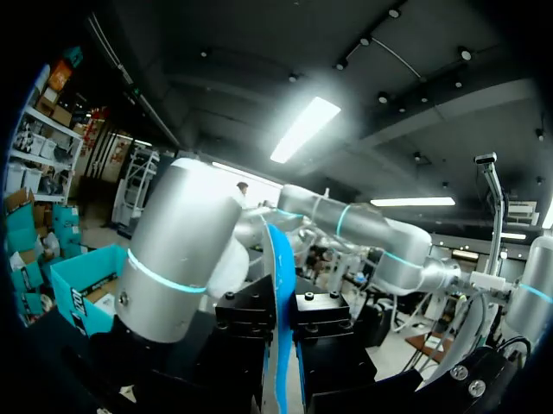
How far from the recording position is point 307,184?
15.847 ft

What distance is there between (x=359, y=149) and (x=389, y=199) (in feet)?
6.35

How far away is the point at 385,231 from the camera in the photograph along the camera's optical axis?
413 millimetres

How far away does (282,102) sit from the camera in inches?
94.56

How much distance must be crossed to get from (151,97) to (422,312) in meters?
6.81

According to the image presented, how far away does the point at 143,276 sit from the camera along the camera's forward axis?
0.11 metres

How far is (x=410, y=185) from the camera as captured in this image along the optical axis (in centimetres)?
316.9

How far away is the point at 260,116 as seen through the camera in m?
2.85

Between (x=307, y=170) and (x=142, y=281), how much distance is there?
13.810 ft

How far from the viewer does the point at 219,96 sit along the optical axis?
251.9 centimetres

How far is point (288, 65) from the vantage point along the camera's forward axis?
1699 millimetres

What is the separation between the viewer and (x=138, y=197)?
3.12m

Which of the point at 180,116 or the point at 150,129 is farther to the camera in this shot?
the point at 150,129

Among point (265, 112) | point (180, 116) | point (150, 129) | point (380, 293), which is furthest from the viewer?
point (150, 129)

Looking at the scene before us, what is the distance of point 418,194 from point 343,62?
3279 mm

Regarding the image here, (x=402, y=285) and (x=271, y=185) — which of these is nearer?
(x=402, y=285)

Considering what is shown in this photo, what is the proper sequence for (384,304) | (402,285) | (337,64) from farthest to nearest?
(384,304), (337,64), (402,285)

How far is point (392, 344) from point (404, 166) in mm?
2996

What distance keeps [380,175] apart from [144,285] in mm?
4068

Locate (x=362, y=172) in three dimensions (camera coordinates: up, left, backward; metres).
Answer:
(0.864, -1.751, -3.623)

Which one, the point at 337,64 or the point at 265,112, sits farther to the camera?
the point at 265,112

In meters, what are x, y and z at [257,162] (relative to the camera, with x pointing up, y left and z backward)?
(1.277, 0.609, -4.583)

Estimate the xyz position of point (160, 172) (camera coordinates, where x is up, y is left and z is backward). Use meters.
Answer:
(0.422, 1.282, -1.593)
